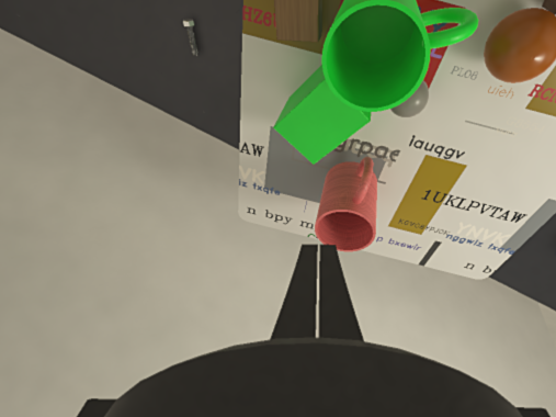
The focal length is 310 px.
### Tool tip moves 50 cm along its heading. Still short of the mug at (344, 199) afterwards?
no

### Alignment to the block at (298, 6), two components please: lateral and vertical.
left 1.9 cm, up 9.3 cm

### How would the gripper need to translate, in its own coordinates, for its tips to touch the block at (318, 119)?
left 0.2 cm, up 0.5 cm, forward 18.6 cm

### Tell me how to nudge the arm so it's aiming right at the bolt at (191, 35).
left 13.1 cm, up 6.9 cm

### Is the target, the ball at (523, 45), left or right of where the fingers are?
right

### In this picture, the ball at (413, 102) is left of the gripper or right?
right

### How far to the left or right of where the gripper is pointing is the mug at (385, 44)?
right 6.0 cm

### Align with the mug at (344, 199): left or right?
right

